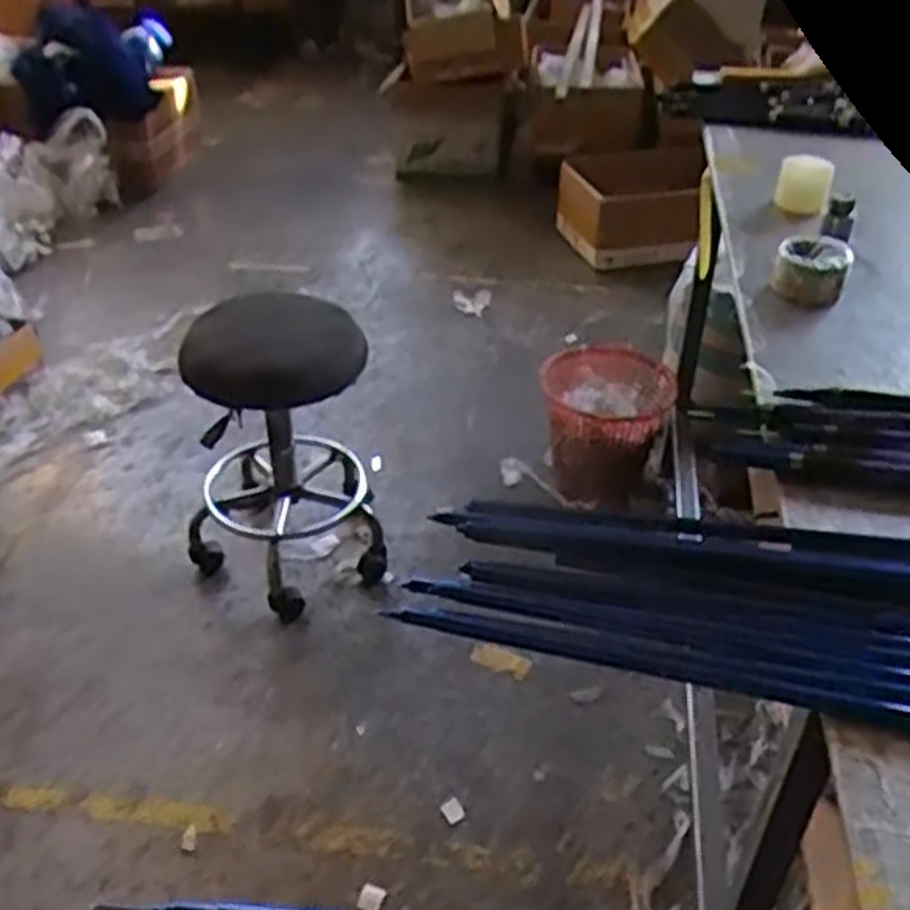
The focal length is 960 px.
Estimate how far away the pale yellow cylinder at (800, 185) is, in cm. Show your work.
Edge pixels: (804, 154), (804, 216)
Real span ≈ 8.7 cm
Span in pixels = 216 - 154 = 62 px
Distance from the camera = focal length × real span / span in pixels = 960 × 8.7 / 62 = 134.7 cm
